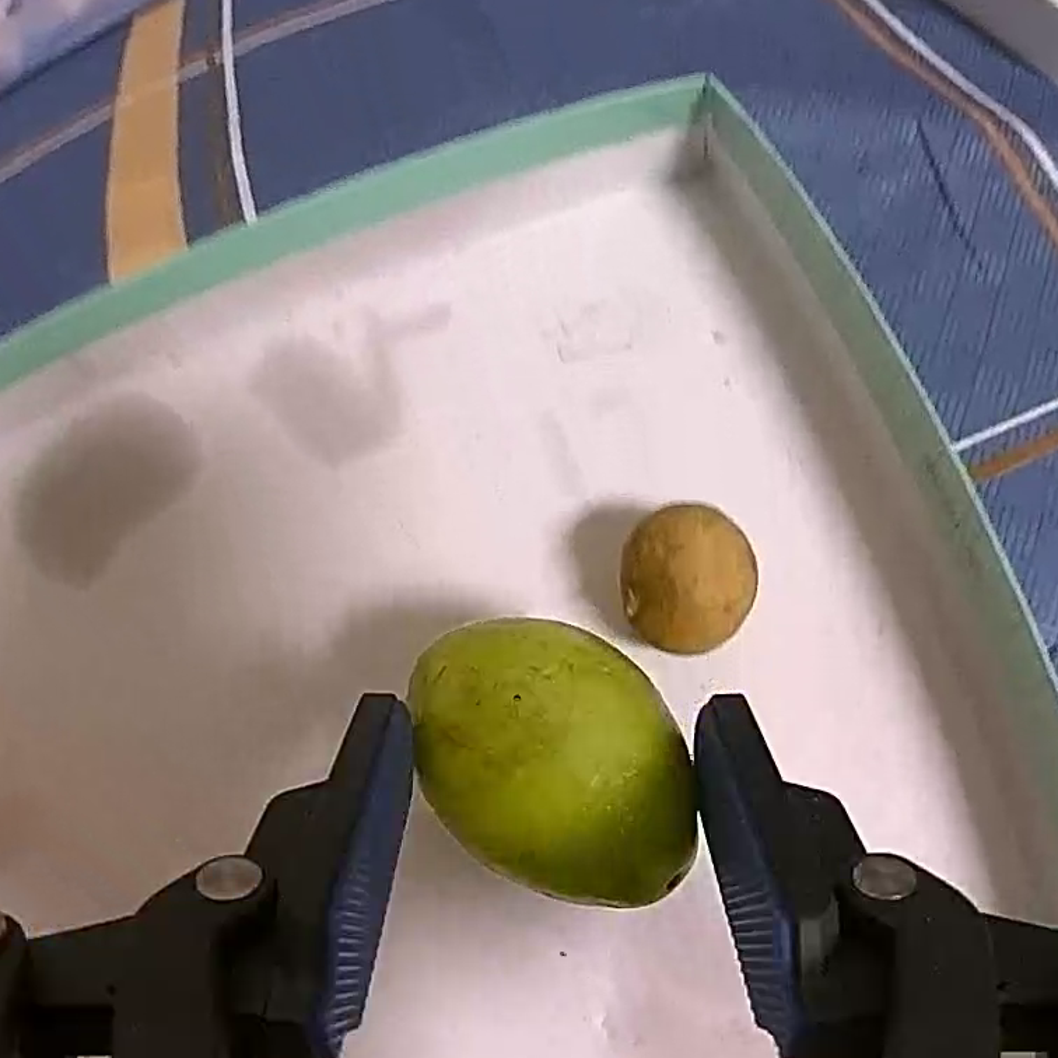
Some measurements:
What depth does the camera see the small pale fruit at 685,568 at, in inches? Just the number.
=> 6
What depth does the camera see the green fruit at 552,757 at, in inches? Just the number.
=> 4
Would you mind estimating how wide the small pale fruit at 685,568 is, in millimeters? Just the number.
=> 24
